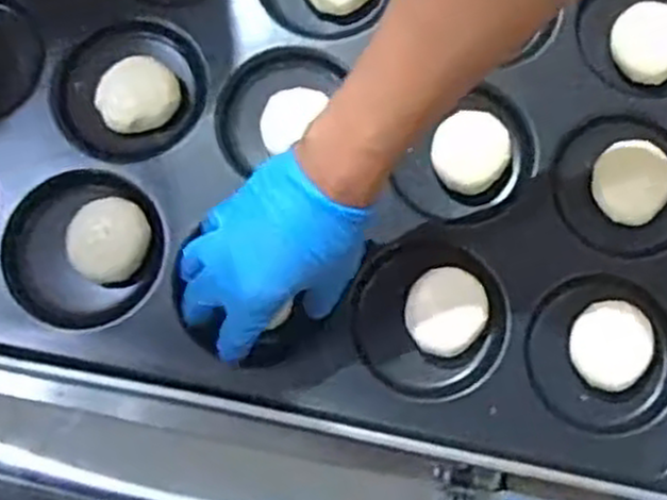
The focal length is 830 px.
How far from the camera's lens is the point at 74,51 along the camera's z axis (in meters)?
0.599

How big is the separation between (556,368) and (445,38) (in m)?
0.257

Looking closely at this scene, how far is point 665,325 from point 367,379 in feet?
0.657

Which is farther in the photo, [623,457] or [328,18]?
[328,18]

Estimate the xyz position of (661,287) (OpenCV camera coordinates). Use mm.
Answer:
(221, 25, 550)

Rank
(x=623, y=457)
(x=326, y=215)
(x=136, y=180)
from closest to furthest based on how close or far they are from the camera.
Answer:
(x=326, y=215)
(x=623, y=457)
(x=136, y=180)

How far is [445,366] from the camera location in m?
0.554

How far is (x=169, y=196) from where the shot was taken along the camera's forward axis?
22.66 inches

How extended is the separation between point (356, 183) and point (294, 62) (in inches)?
6.91

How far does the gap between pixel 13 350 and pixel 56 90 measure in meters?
0.182

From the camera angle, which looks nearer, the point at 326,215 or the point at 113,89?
the point at 326,215

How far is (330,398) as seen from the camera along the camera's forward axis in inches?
21.40

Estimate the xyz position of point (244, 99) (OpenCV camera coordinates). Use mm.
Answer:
(-62, -106, 583)

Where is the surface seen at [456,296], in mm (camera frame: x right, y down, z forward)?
(82, 29, 545)

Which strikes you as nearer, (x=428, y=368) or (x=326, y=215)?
(x=326, y=215)

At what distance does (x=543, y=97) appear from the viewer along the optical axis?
1.893 feet

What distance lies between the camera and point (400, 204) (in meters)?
0.563

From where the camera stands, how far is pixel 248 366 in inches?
21.52

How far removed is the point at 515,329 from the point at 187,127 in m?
0.264

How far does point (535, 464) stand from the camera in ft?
1.707

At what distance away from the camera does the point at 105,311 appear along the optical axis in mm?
566

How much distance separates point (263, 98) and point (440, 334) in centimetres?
20.5

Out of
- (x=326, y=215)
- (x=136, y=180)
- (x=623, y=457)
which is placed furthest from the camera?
(x=136, y=180)
